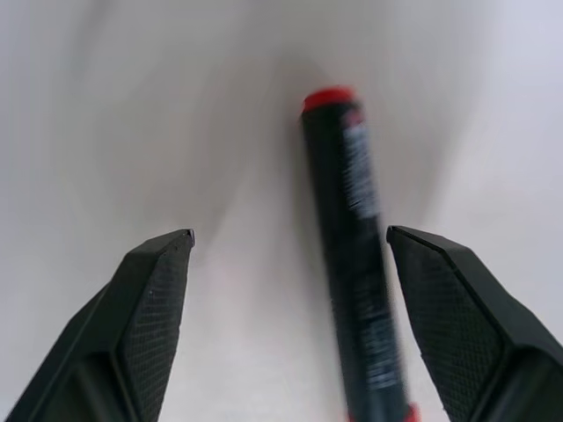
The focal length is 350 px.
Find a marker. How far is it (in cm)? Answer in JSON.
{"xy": [335, 131], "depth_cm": 10.1}
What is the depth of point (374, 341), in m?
0.097
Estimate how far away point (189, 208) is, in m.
0.111
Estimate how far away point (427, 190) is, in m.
0.113
